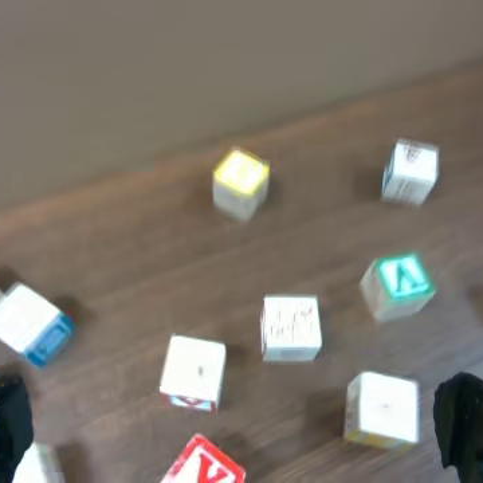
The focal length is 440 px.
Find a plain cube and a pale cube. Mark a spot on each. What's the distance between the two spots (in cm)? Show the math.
Plain cube: at (384, 408), depth ≈ 22.0 cm
Pale cube: at (193, 372), depth ≈ 22.6 cm
Offset in the image plane ≈ 9.8 cm
Depth offset = 22.6 - 22.0 = 0.6 cm
Straight-line distance = sqrt(offset in the image plane^2 + depth offset^2) = sqrt(9.8^2 + 0.6^2) = 9.8 cm
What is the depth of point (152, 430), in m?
0.239
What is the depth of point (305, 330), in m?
0.241
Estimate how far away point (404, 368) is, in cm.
26.2
